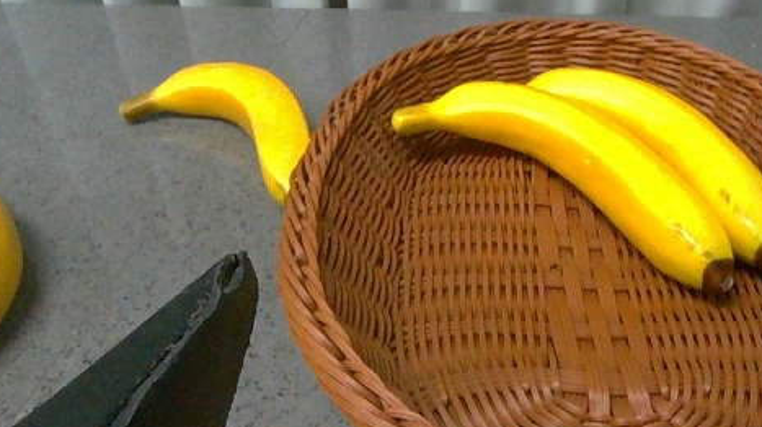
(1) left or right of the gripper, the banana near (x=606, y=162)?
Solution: right
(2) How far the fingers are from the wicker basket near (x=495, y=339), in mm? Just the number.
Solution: 187
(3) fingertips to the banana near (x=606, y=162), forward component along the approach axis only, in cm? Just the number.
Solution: 20
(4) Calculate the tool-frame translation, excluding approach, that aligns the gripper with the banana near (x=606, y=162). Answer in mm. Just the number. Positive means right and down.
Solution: 72, 114
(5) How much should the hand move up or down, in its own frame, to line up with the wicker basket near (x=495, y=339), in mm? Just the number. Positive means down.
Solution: 147
